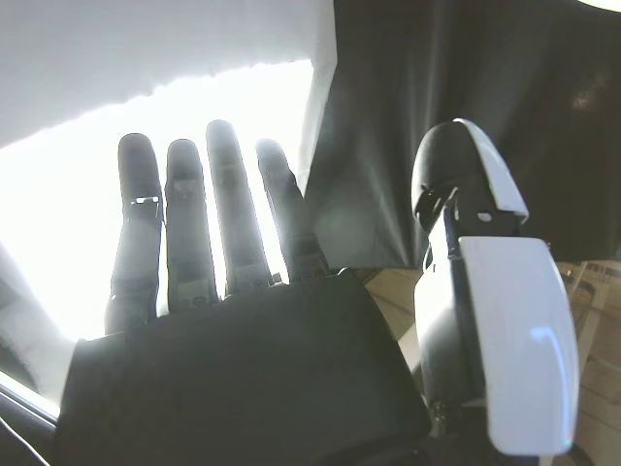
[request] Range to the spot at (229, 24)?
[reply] 0.354 m.
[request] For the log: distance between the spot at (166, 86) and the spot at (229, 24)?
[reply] 0.105 m.
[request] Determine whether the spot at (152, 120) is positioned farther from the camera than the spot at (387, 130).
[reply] No.
